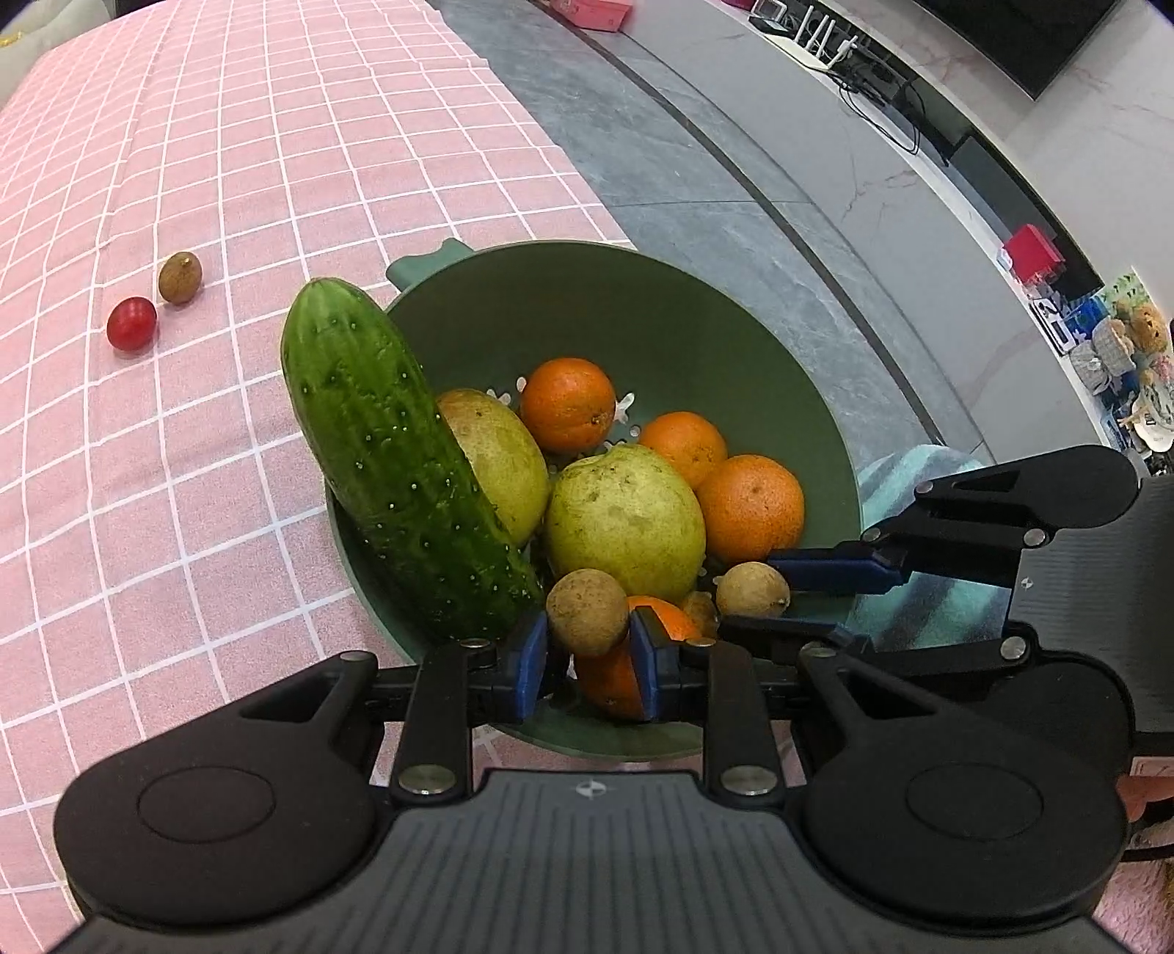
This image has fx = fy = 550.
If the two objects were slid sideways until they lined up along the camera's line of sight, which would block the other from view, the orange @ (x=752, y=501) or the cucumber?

the cucumber

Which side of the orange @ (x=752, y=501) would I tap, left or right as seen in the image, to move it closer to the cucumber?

right

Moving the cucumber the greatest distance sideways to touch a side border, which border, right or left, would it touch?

right

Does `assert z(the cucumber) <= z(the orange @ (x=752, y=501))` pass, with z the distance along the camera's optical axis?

yes

